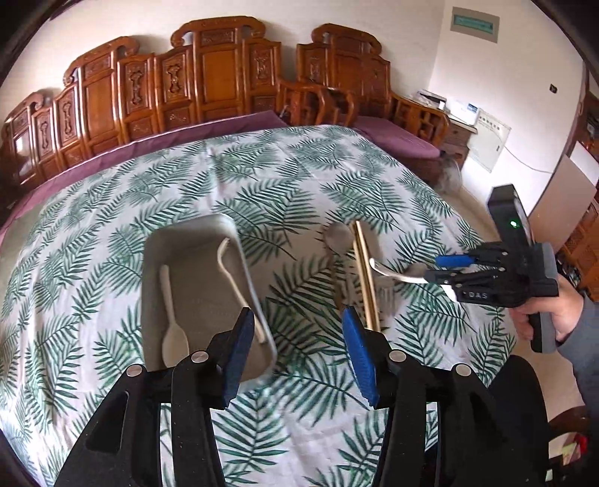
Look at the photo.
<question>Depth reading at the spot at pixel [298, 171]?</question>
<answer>~47.5 cm</answer>
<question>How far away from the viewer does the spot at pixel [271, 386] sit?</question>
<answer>~20.5 cm</answer>
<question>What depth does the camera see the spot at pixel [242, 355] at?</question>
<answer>~9.1 cm</answer>
